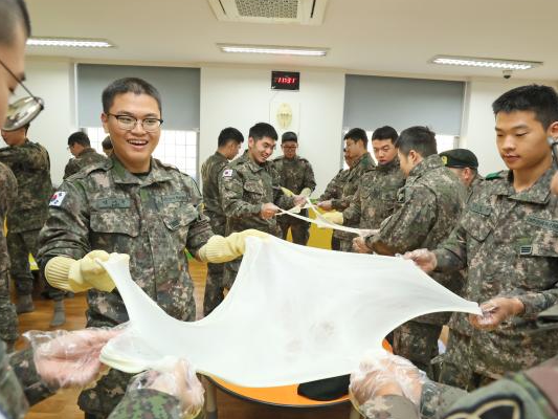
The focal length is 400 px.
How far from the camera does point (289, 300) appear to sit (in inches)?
55.4

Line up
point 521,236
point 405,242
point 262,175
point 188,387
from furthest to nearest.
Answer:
point 262,175 > point 405,242 > point 521,236 > point 188,387

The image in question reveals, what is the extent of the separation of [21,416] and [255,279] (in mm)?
1044

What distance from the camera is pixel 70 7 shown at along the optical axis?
399cm

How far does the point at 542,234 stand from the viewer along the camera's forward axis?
57.3 inches

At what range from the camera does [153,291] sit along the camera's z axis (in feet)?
5.16

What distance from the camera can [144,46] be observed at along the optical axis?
534 cm

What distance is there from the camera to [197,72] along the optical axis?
6.25 meters

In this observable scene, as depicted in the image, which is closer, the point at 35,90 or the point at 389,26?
the point at 389,26

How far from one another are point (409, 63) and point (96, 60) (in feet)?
15.4

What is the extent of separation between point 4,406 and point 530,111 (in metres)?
1.80

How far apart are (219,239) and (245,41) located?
3916mm

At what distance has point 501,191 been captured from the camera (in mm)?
1625

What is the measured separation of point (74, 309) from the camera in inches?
154

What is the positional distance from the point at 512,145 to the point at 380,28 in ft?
10.3

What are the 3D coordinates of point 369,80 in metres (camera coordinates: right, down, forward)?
(1.45, -2.08, 6.33)

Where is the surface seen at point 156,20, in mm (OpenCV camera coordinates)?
(-1302, -2013, 4268)

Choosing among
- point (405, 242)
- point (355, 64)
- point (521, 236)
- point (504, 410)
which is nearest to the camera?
point (504, 410)

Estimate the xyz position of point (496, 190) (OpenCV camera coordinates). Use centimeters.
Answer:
(93, -8, 166)

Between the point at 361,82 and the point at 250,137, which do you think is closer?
the point at 250,137

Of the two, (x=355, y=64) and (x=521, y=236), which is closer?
(x=521, y=236)

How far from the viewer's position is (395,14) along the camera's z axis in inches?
148

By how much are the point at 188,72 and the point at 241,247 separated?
209 inches
